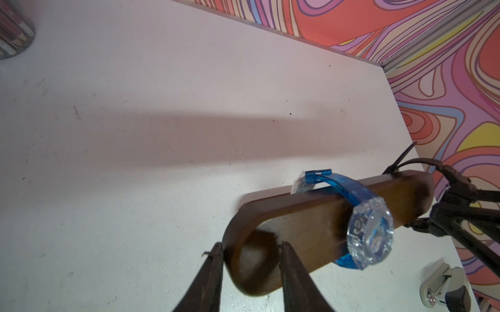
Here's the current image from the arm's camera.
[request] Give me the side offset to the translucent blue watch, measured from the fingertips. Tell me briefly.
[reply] Just about 0.077 m to the right.
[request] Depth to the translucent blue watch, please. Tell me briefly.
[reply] Somewhere near 0.112 m.
